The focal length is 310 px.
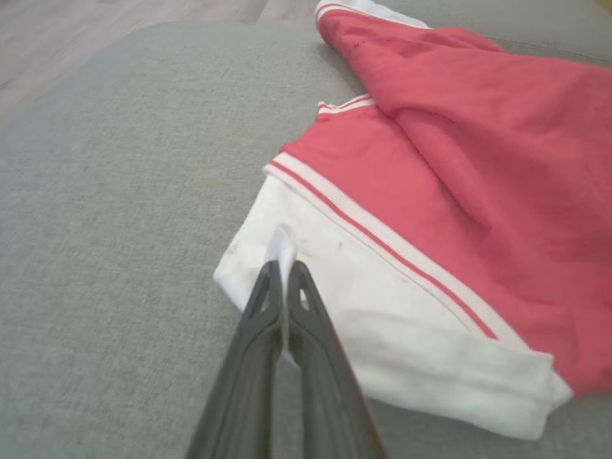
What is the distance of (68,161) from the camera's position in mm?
185

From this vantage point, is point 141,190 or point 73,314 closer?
point 73,314

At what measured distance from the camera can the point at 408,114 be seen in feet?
0.65

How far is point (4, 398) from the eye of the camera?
109mm

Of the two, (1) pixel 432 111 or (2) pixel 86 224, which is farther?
(1) pixel 432 111

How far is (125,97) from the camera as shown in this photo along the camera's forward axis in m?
0.23

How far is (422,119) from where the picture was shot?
0.19 meters

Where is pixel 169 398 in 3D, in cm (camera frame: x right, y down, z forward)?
(-5.4, 6.6, 11.5)

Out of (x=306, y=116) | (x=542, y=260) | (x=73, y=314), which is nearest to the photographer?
(x=73, y=314)

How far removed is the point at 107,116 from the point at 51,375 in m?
0.18

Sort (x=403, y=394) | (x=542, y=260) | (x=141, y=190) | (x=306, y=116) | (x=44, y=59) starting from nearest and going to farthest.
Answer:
(x=403, y=394)
(x=542, y=260)
(x=141, y=190)
(x=306, y=116)
(x=44, y=59)

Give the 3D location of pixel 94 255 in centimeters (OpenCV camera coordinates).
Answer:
(-10.5, 1.3, 14.5)

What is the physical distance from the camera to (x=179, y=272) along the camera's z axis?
0.14m

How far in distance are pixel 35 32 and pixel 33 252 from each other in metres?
1.50

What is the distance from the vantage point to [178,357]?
123mm

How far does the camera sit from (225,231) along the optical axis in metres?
0.16

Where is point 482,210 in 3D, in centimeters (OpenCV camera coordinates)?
(8.6, -0.9, 15.7)

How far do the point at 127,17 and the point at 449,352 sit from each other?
64.00 inches

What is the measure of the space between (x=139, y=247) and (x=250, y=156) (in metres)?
0.08

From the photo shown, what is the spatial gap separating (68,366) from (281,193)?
12.0 centimetres

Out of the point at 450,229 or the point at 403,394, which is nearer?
the point at 403,394

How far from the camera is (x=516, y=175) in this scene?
0.17 metres

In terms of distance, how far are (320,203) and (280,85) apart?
0.446ft
